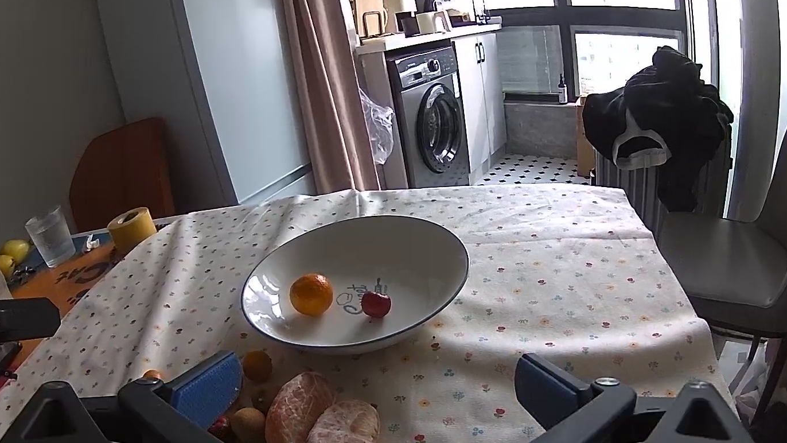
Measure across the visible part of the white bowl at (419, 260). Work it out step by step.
Real size ≈ 20.0 cm
Edge pixels: (244, 313), (468, 257)
Size in pixels = √((468 − 244)² + (313 − 257)²) = 231 px
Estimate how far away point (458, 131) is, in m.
2.157
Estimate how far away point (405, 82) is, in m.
1.719
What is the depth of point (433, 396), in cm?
29.0
